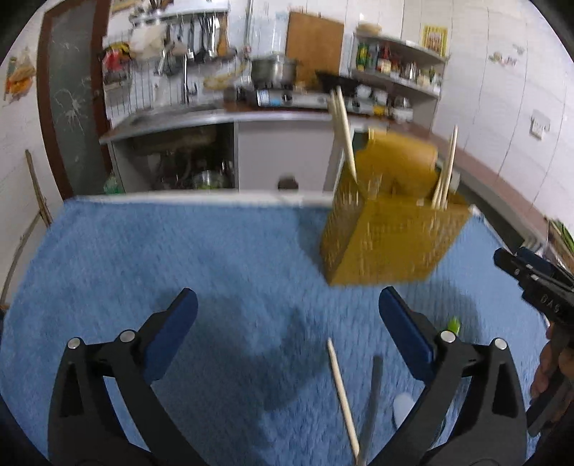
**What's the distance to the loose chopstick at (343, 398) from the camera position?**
15.1 cm

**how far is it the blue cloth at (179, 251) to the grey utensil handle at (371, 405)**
28.3 cm

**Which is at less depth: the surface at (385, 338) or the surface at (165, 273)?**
The surface at (385, 338)

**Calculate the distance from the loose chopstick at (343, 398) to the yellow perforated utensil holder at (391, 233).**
16.3 cm

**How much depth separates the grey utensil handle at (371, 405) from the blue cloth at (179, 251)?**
11.9 cm

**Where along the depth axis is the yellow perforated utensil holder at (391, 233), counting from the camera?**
19.6 cm

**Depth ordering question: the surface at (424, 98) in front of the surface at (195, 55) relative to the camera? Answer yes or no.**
No

